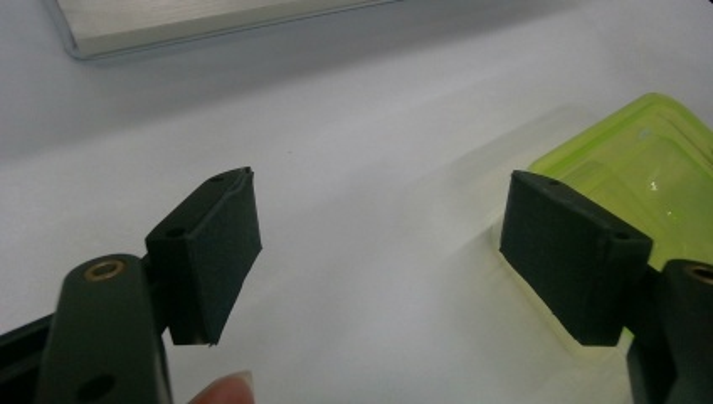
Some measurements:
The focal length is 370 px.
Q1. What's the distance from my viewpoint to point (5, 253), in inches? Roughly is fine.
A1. About 5 in.

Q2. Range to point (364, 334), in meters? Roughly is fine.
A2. About 0.16 m.

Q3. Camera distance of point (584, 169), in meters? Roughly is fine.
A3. About 0.23 m.

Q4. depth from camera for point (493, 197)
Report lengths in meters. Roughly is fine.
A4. About 0.21 m.

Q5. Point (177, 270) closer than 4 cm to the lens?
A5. No.

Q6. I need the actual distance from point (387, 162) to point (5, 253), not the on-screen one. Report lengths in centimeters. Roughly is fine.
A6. About 17 cm.

